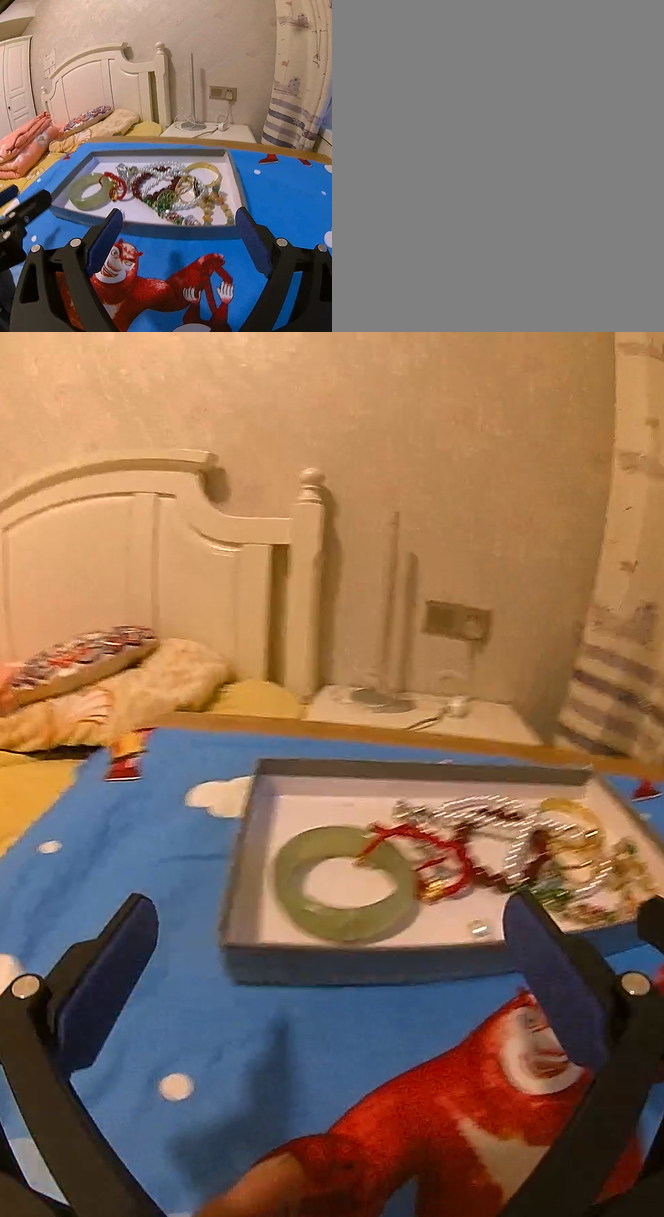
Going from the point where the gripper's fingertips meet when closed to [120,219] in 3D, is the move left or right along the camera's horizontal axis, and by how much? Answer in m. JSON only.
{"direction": "left", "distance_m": 0.046}

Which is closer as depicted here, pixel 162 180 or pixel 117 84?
pixel 162 180

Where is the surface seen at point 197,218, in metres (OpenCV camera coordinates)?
(0.040, 0.067, 0.193)

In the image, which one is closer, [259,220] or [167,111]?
[259,220]

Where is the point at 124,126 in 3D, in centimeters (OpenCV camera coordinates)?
(-26.3, -24.2, 94.1)

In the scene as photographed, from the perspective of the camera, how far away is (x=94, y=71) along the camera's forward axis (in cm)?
100.3

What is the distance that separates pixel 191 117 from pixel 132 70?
535 mm

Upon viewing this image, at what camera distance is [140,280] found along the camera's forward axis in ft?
0.424

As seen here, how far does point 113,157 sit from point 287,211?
340 mm

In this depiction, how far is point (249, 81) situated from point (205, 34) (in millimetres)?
414

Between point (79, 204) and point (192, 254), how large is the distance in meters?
0.177

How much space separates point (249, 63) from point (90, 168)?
3.284 ft

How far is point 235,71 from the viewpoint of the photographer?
774mm

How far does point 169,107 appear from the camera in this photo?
1012mm

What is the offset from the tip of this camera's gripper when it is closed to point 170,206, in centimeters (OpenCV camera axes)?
(-0.7, 1.5, 7.8)

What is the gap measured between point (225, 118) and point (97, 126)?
0.810 m

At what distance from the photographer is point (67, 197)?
242 mm

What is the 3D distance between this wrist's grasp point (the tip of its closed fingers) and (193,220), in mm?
59

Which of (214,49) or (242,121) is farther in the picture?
(242,121)

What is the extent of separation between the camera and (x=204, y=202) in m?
0.202

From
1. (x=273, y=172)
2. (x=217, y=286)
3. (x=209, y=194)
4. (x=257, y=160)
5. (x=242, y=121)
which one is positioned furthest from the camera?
(x=242, y=121)

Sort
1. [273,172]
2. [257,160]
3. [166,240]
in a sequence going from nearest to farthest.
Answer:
1. [166,240]
2. [273,172]
3. [257,160]

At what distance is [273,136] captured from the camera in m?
0.599

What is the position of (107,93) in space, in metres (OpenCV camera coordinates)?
(-0.464, -0.563, 1.083)

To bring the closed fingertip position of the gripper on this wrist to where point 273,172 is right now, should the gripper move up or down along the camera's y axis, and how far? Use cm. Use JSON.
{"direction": "up", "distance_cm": 2.8}

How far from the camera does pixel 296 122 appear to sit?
501mm

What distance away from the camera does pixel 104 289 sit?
0.385 feet
